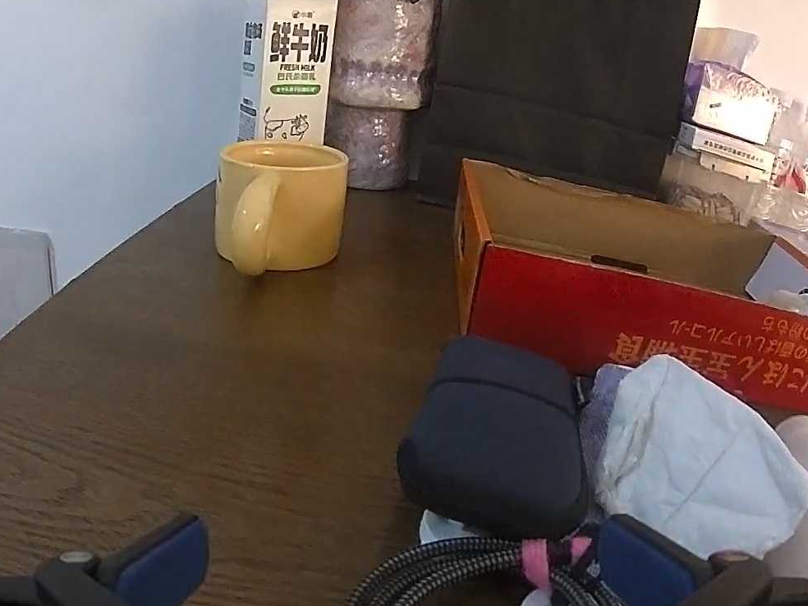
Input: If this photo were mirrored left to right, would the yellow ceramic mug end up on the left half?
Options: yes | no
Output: no
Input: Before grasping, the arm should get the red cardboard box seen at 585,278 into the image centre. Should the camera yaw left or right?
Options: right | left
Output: right
